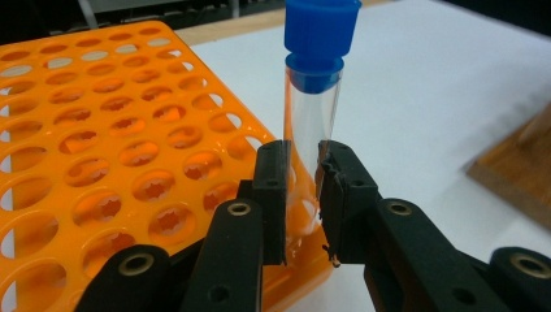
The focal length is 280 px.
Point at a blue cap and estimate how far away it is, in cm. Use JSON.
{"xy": [320, 20], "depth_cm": 5.3}
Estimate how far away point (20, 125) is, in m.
0.144
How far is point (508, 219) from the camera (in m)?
0.177
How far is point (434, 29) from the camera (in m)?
0.393
